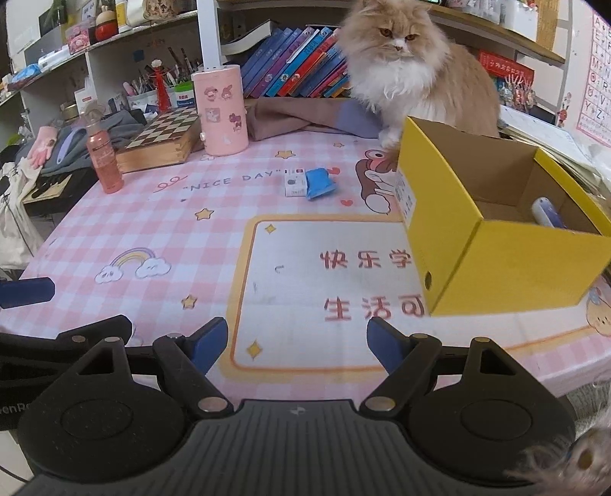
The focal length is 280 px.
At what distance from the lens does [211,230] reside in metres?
0.349

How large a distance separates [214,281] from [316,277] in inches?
4.20

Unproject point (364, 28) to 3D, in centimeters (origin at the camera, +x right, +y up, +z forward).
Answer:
(11.0, 36.1, 34.0)

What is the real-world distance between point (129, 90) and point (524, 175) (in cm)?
105.0

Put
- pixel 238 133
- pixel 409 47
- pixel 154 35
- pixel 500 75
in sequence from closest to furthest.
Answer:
pixel 409 47 < pixel 238 133 < pixel 500 75 < pixel 154 35

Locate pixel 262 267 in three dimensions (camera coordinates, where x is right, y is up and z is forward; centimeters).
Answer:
(-3.4, -1.5, 30.3)

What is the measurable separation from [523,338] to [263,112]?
0.611m

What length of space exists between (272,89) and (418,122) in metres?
0.476

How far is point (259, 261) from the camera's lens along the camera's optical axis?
30.9 centimetres

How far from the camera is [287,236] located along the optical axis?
1.103 feet

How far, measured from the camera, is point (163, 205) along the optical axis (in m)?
0.396

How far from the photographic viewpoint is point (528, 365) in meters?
0.198

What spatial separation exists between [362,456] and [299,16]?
3.065ft

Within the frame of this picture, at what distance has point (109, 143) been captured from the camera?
39.1 centimetres

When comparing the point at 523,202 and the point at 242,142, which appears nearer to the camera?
the point at 523,202

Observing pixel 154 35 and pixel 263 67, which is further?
pixel 154 35

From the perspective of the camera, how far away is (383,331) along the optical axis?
0.114 m

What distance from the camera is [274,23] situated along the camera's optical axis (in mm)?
515

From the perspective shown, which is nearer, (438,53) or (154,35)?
(438,53)

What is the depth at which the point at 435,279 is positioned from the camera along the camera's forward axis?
24.3 centimetres

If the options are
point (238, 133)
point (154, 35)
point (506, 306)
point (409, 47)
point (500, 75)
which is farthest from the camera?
point (154, 35)

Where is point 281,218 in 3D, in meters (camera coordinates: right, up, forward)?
(-0.017, 0.045, 0.363)

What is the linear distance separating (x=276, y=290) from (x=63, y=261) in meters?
0.323
